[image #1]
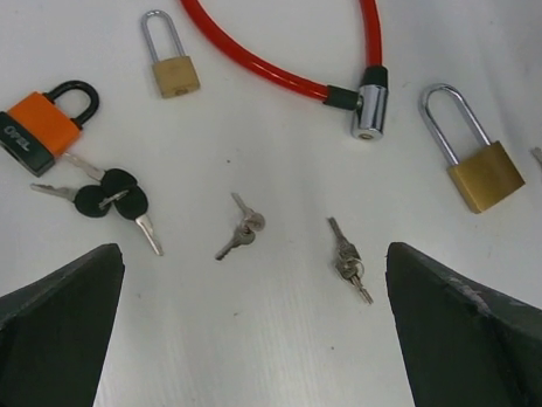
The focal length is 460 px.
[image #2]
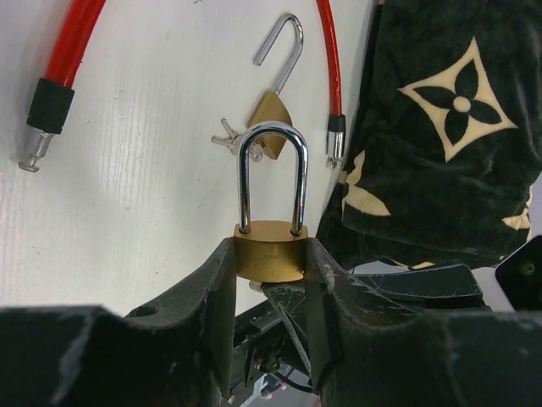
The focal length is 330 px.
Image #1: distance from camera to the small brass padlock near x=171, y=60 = 13.2 inches
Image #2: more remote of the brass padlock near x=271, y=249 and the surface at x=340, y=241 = The surface at x=340, y=241
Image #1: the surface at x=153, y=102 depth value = 13.3 inches
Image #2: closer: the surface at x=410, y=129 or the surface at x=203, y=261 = The surface at x=203, y=261
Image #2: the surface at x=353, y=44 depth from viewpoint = 18.6 inches
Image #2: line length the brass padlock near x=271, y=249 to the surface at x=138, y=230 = 6.2 inches
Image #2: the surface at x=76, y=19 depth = 6.6 inches
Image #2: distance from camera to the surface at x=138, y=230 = 9.9 inches
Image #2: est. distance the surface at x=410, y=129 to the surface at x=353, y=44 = 5.8 inches
